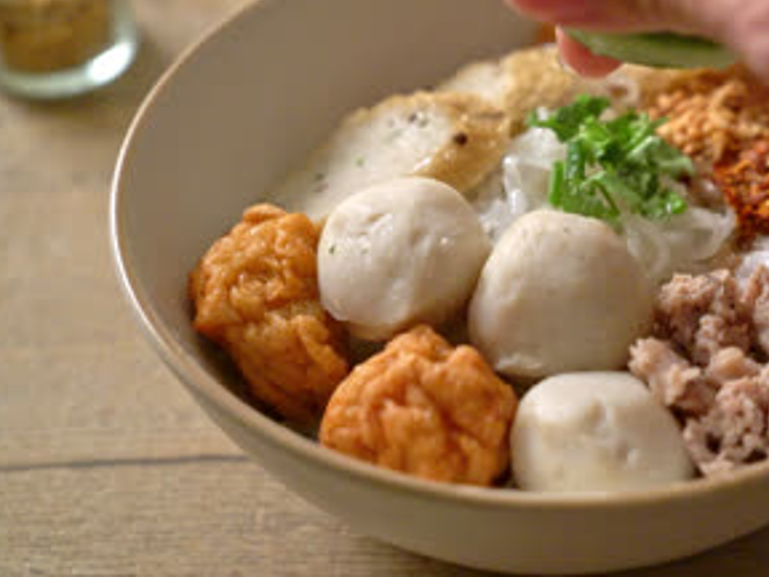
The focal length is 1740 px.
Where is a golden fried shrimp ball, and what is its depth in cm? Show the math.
Pixel: (271, 311)
Opposite edges: (244, 212), (308, 420)
Size in pixels = √((308 - 244)² + (420 - 212)²) = 218 px
True size ≈ 4.4 cm
Depth = focal length · true size / size in pixels = 1740 · 4.4 / 218 = 35.1 cm
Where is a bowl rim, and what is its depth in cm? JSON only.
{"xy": [455, 490], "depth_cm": 29.9}
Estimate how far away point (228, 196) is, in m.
0.396
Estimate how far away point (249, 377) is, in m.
0.353
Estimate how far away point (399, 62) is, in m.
0.443
